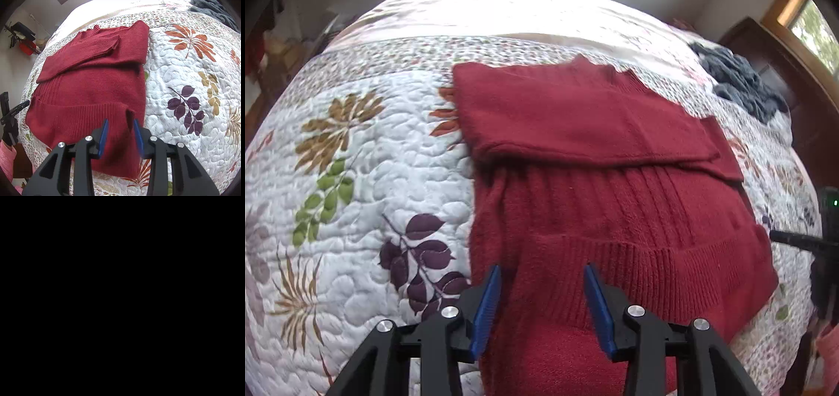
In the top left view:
Question: How far into the scene is the spot at <61, 38>, counting from the camera in millimeters?
Answer: It's 448 millimetres away.

Question: How far into the scene is the spot at <190, 86>, counting from the camera in millimeters?
Answer: It's 128 millimetres away.

Question: How far into the scene is the hem at <128, 111>, counting from the camera in millimeters?
Answer: It's 155 millimetres away.

Question: How far into the scene is the sweater at <93, 84>, counting from the camera in millimeters?
Answer: It's 197 millimetres away.

Question: How far into the scene is the spot at <148, 44>, counting from the camera in millimeters?
Answer: It's 204 millimetres away.

